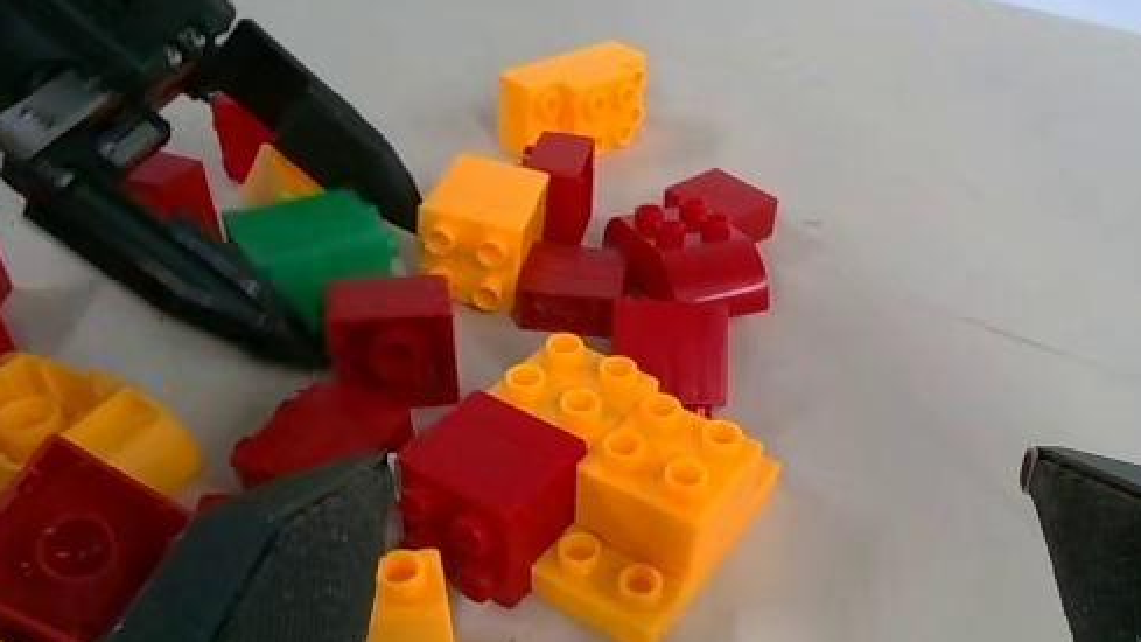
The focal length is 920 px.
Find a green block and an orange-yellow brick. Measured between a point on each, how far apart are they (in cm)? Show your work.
Green block: at (304, 243), depth ≈ 25.1 cm
Orange-yellow brick: at (589, 89), depth ≈ 34.8 cm
Gap across the image ≈ 10.4 cm
Depth gap = 34.8 − 25.1 = 9.7 cm
Distance = √(gap across the image² + depth gap²) = √(10.4² + 9.7²) = 14.2 cm
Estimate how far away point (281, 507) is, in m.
0.078
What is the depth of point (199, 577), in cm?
6.8
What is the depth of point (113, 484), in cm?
17.6
